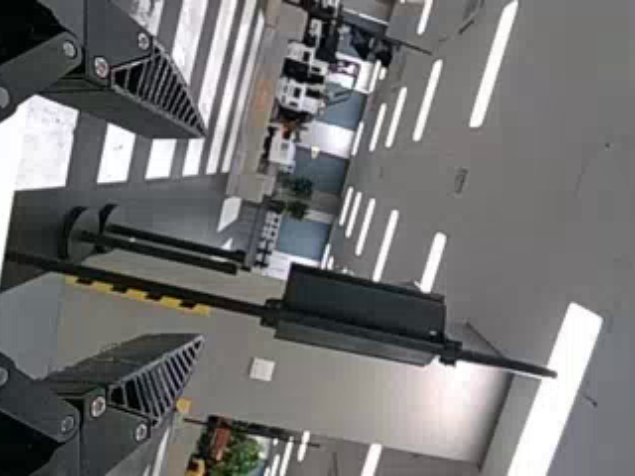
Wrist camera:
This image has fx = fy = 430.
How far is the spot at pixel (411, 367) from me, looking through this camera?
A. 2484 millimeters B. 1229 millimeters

A.

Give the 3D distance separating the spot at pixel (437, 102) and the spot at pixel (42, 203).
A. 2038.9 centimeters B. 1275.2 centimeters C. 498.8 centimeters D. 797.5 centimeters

C.

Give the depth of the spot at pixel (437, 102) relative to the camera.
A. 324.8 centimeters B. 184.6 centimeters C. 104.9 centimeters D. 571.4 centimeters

D.

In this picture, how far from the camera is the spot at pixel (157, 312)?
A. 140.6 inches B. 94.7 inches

B.

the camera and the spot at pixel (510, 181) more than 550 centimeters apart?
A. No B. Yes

A.

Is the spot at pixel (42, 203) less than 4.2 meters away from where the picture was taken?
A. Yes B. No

A.

